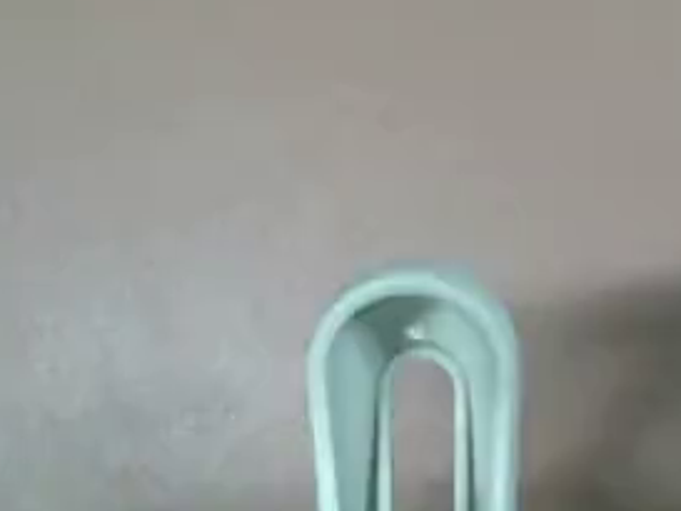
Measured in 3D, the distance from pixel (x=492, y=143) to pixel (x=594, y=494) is 3.7 inches.
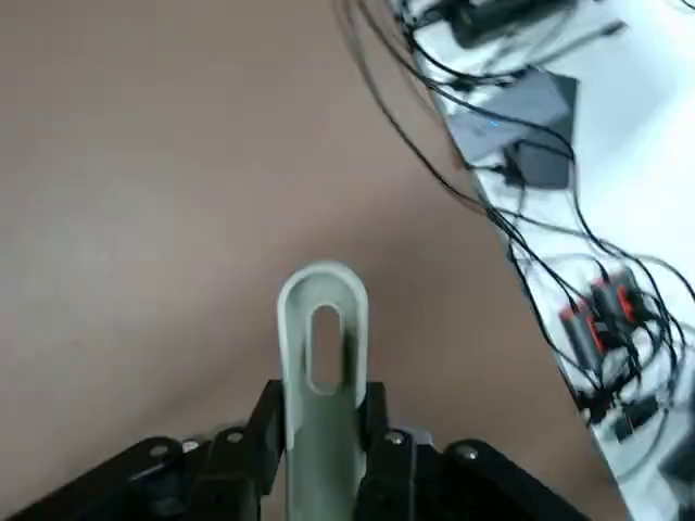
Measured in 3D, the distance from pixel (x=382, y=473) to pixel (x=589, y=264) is 25.0 inches.
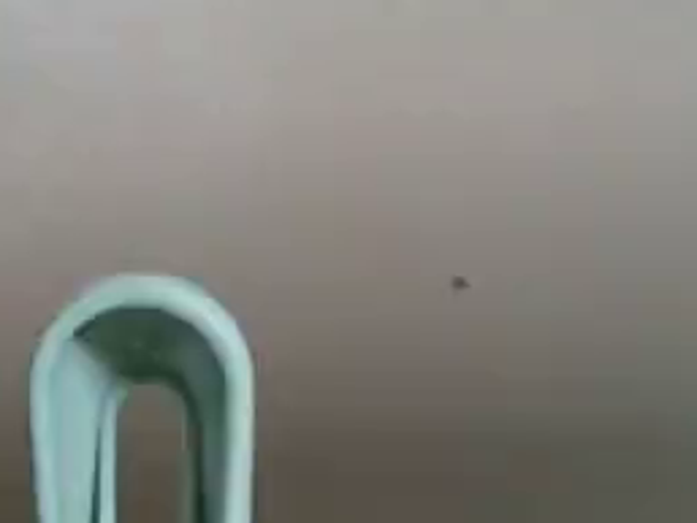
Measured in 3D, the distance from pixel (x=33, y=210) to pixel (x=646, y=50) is 6.5 inches.
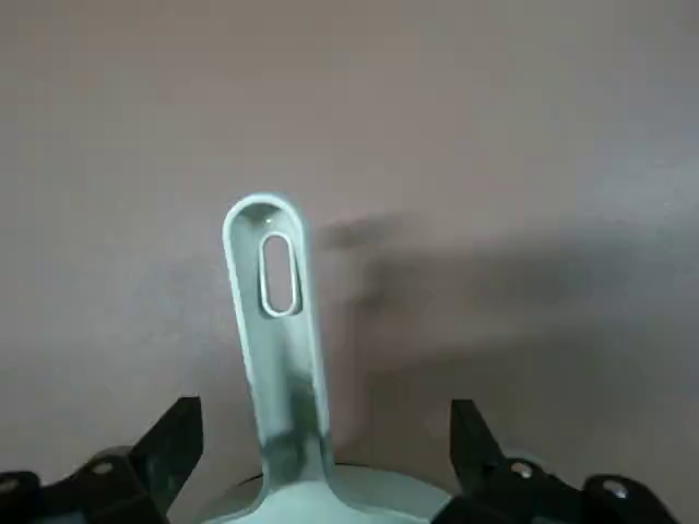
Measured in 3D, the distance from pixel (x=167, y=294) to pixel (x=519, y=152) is 8.8 inches.
